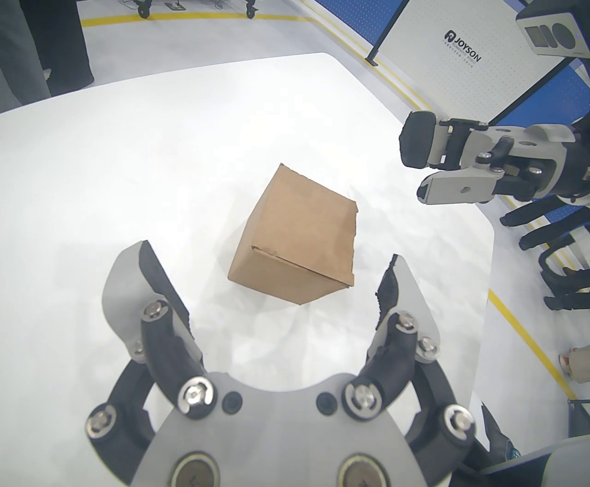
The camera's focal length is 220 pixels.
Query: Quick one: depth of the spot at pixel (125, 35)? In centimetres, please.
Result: 115.1 cm
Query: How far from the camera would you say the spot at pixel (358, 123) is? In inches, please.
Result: 17.0 in
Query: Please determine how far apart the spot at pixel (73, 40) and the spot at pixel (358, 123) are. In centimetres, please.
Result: 114.6 cm
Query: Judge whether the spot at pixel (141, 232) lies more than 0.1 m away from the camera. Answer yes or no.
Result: yes
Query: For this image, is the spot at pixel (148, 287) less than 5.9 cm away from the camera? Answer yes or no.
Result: no
